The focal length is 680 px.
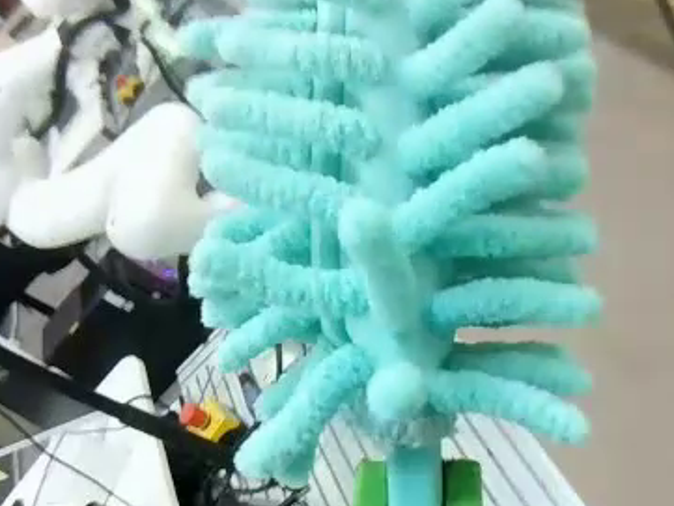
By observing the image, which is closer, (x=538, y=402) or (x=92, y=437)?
(x=538, y=402)

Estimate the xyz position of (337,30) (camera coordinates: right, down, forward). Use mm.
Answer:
(0, -36, 105)

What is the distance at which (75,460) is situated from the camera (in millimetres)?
1182

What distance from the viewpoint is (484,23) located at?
0.316 feet

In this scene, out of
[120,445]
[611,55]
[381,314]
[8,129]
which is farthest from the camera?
[120,445]

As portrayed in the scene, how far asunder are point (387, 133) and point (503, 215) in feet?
0.07

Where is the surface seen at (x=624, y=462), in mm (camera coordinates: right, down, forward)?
(257, 184, 545)

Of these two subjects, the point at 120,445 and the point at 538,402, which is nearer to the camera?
the point at 538,402

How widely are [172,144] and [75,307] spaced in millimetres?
1683

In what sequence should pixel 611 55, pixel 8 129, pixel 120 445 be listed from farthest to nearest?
pixel 120 445 > pixel 8 129 > pixel 611 55

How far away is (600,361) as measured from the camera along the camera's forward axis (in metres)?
0.61

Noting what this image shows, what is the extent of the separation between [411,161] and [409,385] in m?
0.04

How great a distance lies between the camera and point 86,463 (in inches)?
45.28

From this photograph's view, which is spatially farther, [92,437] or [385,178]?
[92,437]

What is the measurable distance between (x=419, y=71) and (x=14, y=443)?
4.236 ft

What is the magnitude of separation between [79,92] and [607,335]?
2.69 metres

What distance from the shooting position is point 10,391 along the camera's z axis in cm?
97.0

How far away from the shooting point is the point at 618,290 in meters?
0.64

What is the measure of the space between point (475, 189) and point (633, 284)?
1.973ft

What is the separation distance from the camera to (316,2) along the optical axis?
0.11 m

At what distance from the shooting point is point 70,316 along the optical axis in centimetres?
239.5

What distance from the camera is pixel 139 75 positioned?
7.701 ft

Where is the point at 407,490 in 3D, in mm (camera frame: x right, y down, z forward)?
(12, 41, 113)
